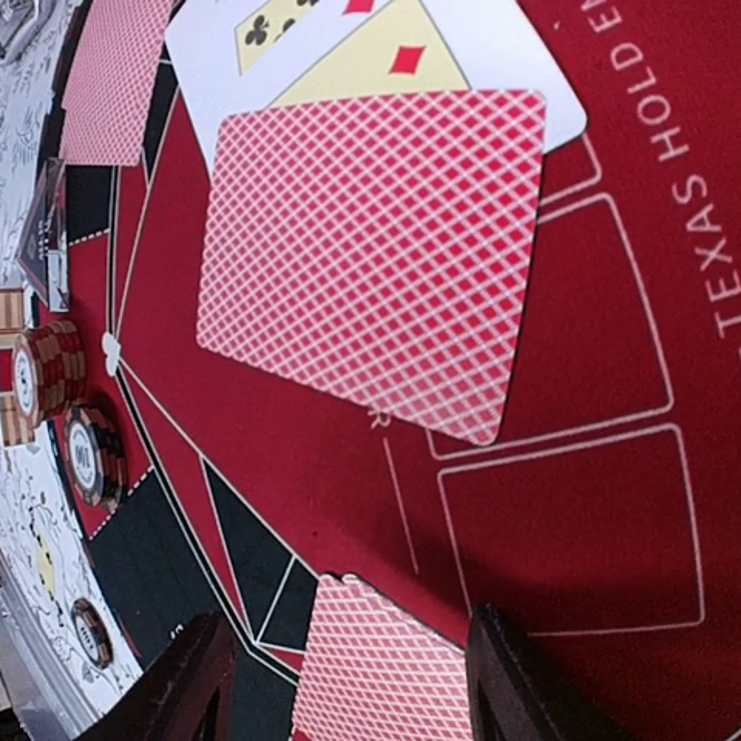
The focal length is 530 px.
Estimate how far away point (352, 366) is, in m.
0.11
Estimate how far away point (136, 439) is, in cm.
17.4
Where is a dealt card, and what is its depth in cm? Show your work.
Pixel: (371, 230)
Edge pixels: (345, 399), (389, 96)
Span in the image = sqrt((389 - 345)^2 + (399 - 96)^2) = 306 px
Real span ≈ 6.3 cm
Depth = focal length * real span / span in the image = 530 * 6.3 / 306 = 10.9 cm
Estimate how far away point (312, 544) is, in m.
0.12
